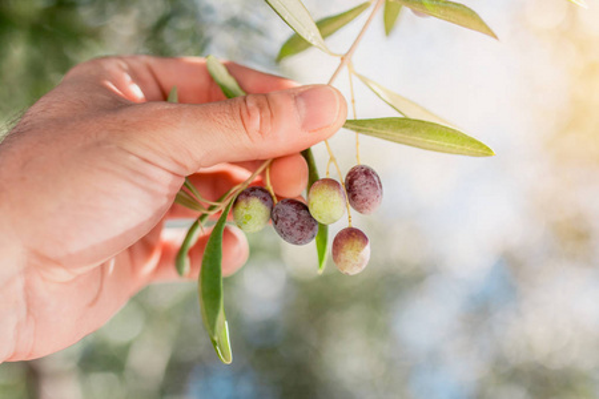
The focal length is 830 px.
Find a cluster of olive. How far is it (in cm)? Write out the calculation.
Position in the image: (317, 213)
Endpoints: (233, 213), (372, 212)
Apparent span = sqrt((372 - 233)^2 + (213 - 212)^2) = 139 px
Real span: about 4.2 cm
Depth = focal length * real span / apparent span = 830 * 4.2 / 139 = 25.1 cm
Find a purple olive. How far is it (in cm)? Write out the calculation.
Position in the image: (364, 189)
Endpoints: (358, 165), (369, 213)
Apparent span = sqrt((369 - 358)^2 + (213 - 165)^2) = 49 px
Real span: about 1.5 cm
Depth = focal length * real span / apparent span = 830 * 1.5 / 49 = 25.4 cm
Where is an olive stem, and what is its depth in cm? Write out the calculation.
Position in the image: (353, 107)
Endpoints: (350, 63), (358, 164)
Apparent span = sqrt((358 - 350)^2 + (164 - 63)^2) = 101 px
Real span: about 3.2 cm
Depth = focal length * real span / apparent span = 830 * 3.2 / 101 = 26.3 cm
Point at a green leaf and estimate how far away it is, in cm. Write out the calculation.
Position in the image: (214, 290)
Endpoints: (224, 362), (229, 201)
Apparent span = sqrt((229 - 224)^2 + (362 - 201)^2) = 161 px
Real span: about 4.7 cm
Depth = focal length * real span / apparent span = 830 * 4.7 / 161 = 24.2 cm
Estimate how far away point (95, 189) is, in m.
0.26
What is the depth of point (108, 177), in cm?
26.2
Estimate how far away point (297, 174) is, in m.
0.27
